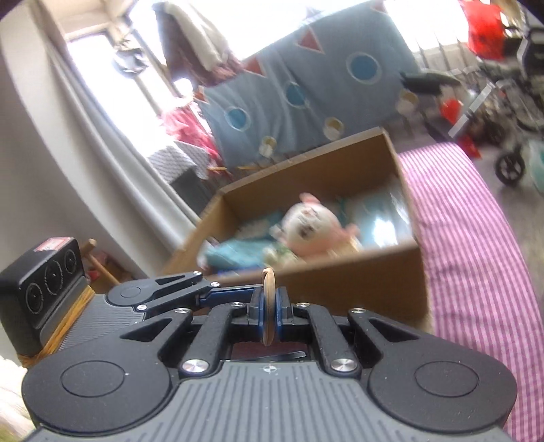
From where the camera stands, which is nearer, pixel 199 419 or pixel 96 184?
pixel 199 419

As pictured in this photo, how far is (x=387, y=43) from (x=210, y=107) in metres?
1.435

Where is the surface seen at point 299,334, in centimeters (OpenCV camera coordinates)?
(1.1, 3.9, 9.2)

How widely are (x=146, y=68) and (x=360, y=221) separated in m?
2.114

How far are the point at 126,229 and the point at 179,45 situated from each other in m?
1.076

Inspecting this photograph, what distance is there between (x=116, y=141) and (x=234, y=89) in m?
1.014

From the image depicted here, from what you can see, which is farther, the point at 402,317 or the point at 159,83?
the point at 159,83

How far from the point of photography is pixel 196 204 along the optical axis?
1656mm

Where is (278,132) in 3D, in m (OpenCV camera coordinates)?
(0.068, -0.758, 1.837)

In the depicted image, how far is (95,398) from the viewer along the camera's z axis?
0.113 feet

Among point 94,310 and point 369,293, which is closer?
point 94,310

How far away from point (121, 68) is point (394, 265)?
6.918 ft

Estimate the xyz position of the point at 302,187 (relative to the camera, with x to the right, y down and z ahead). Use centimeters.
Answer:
(6.2, -8.7, 48.4)

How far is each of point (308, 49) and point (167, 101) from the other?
1528 millimetres

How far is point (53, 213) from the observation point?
1.179m

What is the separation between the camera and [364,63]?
1.260 metres

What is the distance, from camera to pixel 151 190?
4.081 ft

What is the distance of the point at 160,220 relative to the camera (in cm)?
122.8

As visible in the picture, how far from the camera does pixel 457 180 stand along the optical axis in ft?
1.162

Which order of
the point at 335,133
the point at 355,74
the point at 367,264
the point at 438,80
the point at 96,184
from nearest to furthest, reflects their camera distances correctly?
the point at 367,264
the point at 438,80
the point at 96,184
the point at 355,74
the point at 335,133

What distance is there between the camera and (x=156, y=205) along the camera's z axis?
1.252 metres

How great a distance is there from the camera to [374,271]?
0.680 ft

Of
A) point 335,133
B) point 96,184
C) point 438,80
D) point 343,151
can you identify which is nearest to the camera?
point 343,151
